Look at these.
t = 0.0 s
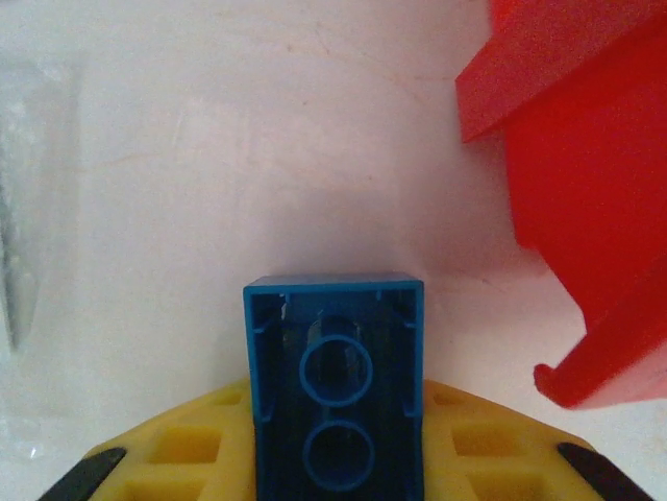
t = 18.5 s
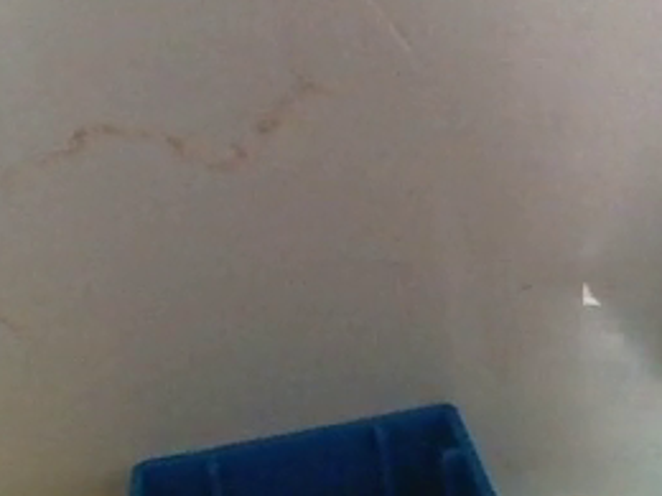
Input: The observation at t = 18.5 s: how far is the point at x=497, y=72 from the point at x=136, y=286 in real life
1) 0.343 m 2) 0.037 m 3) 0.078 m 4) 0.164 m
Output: 2) 0.037 m
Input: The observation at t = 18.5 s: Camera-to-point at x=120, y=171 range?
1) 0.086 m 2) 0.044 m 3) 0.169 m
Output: 1) 0.086 m
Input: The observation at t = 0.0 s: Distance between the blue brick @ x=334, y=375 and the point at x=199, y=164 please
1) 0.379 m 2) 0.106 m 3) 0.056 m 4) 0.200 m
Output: 3) 0.056 m
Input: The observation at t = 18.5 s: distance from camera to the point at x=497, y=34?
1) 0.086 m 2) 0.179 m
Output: 1) 0.086 m
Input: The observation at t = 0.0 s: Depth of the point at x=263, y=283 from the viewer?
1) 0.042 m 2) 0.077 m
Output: 2) 0.077 m
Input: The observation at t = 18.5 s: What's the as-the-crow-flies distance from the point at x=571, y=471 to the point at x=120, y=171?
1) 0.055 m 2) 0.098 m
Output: 1) 0.055 m
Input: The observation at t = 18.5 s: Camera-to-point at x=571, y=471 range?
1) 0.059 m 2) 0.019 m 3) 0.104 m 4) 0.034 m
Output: 3) 0.104 m
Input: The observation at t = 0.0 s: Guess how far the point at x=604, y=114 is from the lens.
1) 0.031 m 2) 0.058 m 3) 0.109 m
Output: 2) 0.058 m
